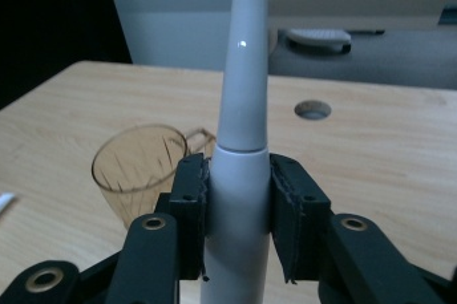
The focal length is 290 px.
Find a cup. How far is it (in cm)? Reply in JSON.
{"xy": [137, 157], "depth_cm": 26.8}
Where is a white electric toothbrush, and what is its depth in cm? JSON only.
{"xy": [237, 227], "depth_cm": 9.0}
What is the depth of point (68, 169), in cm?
38.7
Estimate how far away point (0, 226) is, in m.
0.329
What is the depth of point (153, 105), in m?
0.475
